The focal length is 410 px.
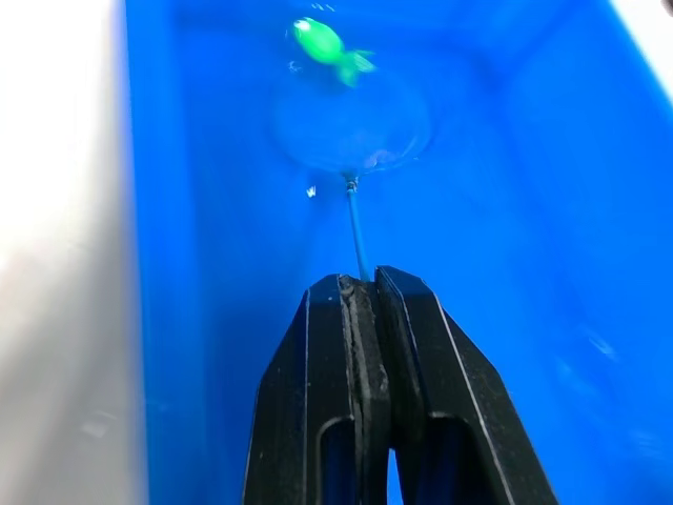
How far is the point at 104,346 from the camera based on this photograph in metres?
0.13

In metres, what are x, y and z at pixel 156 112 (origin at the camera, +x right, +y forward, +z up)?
(-0.049, 0.111, 0.037)

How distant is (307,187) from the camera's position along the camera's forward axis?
0.537 feet

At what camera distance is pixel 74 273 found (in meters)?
0.14

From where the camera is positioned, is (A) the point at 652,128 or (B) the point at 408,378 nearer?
(B) the point at 408,378

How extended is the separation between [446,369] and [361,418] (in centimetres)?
1.4

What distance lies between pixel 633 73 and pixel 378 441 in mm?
188

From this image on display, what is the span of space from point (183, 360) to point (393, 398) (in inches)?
1.73

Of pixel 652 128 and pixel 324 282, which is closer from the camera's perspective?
pixel 324 282

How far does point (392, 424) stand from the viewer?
6.5 cm

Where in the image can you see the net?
(353, 133)

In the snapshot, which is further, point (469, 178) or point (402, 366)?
point (469, 178)

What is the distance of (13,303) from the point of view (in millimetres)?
127

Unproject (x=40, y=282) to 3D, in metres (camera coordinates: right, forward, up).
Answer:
(-0.097, 0.133, -0.011)

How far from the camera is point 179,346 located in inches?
3.28

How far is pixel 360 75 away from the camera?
189mm

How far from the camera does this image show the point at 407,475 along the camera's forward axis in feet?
0.21

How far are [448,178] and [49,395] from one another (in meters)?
0.17
